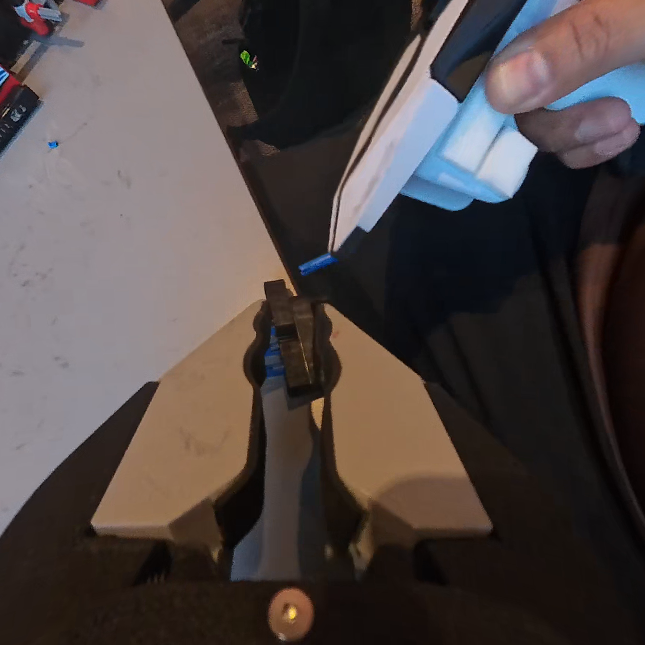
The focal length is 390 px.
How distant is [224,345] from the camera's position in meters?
0.106

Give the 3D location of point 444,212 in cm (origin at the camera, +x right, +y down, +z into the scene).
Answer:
(7.6, -6.8, 25.6)

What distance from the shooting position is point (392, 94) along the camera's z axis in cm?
16.9

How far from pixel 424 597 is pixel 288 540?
9.6cm

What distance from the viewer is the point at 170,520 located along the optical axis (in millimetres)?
61

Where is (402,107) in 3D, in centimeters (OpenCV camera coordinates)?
(2.6, -7.1, 13.7)

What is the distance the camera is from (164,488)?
6.6 cm

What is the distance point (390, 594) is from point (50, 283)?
201 millimetres

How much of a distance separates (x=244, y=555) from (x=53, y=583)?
95 mm

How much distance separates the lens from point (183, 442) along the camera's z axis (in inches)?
2.96

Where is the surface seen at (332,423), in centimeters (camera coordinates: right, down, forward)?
(0.2, 2.2, 8.3)

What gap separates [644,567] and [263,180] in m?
0.279

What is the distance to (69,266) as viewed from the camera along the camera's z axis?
0.182 meters

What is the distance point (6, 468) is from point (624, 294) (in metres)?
0.297

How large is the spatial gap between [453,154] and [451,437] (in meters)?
0.109

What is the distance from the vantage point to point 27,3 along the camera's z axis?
0.214 metres

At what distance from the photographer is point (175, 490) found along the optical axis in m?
0.066

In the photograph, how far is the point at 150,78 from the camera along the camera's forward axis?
0.209 metres
